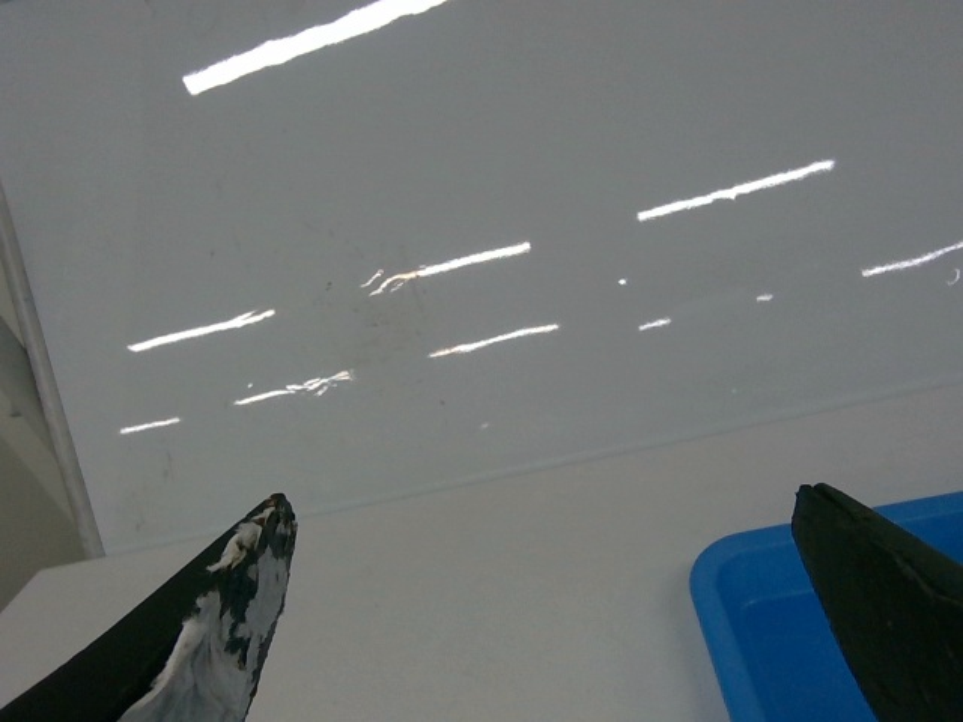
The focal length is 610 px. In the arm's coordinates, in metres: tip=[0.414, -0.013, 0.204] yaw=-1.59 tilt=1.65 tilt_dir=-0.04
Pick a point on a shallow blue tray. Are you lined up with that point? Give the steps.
Shallow blue tray: at (744, 612)
Spot straight below the gripper: below the picture
Gap right in the picture ≈ 0.067 m
Gap up in the picture ≈ 0.149 m
Picture right, in the arm's axes = (cos(yaw), sin(yaw)) = (cos(-1.59), sin(-1.59)) = (-0.019, -1.000)
Picture up, in the arm's axes = (-sin(yaw), cos(yaw)) = (1.000, -0.019)
Move = gap right × picture right + gap up × picture up = 0.067 × (-0.019, -1.000) + 0.149 × (1.000, -0.019) = (0.148, -0.070) m
Goal = tip + move = (0.414, -0.013) + (0.148, -0.070) = (0.562, -0.083) m
Distance to move = √(0.148² + (-0.070)²) = 0.164 m
Lined up (within 0.02 m)? 0.164 ≥ 0.02, so no
